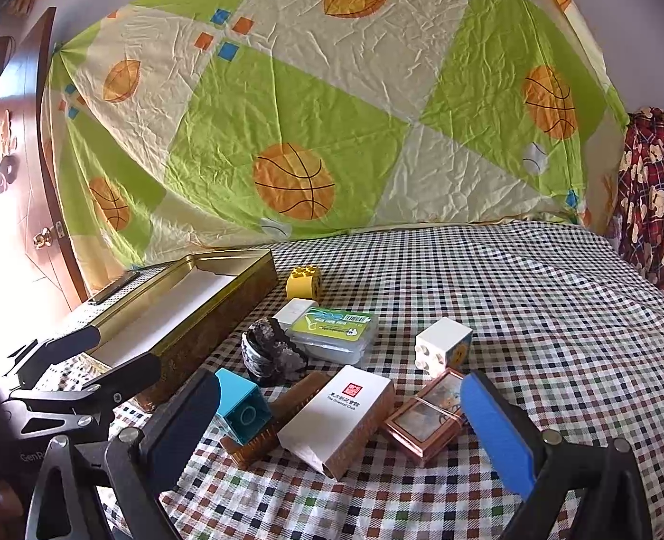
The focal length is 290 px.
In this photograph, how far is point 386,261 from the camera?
0.450 meters

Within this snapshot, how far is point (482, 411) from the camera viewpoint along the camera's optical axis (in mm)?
82

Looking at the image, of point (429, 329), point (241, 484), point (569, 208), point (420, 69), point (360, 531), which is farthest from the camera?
point (569, 208)

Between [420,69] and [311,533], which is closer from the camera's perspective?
[311,533]

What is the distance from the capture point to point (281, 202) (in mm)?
558

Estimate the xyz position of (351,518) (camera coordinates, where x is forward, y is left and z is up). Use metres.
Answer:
(0.120, -0.010, -0.140)

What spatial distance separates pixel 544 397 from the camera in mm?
161

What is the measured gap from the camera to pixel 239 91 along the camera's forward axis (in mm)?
471

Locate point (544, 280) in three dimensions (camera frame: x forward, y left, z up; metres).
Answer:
(0.309, -0.278, -0.010)

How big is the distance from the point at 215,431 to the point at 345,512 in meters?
0.123

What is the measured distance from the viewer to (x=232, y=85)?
1.531ft

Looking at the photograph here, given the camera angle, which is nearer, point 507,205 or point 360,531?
point 360,531

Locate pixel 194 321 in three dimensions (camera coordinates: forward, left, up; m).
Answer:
(0.277, 0.144, -0.052)

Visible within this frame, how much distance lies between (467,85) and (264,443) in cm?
60.4

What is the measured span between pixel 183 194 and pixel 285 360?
524 mm

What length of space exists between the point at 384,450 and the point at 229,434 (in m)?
0.101

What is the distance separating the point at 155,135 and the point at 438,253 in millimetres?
633

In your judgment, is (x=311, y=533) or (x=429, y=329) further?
(x=429, y=329)

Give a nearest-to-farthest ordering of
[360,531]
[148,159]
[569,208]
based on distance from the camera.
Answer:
[360,531] → [569,208] → [148,159]

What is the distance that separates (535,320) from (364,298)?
20.4cm

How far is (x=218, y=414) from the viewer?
5.78 inches

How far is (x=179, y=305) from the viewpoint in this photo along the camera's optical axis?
0.413 metres

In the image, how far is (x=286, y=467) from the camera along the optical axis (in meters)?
0.159
